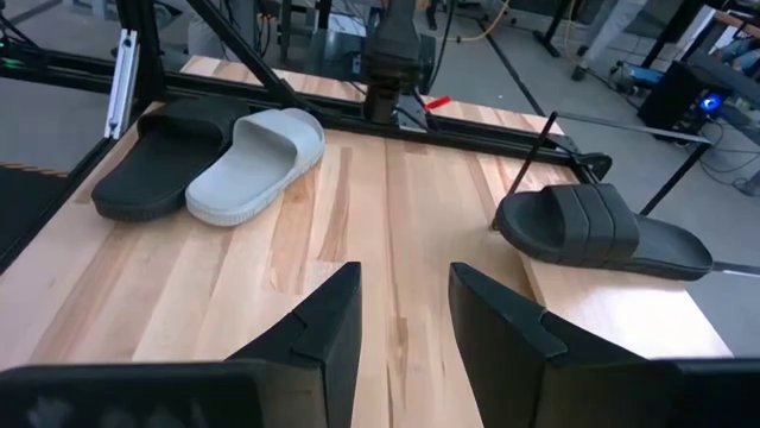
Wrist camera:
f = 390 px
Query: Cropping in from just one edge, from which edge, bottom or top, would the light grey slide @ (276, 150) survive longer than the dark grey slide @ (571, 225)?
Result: bottom
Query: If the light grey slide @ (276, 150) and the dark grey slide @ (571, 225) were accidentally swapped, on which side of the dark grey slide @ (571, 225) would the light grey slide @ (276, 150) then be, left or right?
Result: right
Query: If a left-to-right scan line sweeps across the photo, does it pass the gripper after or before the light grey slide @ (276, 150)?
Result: after
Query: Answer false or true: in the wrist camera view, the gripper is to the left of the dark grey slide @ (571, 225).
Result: true
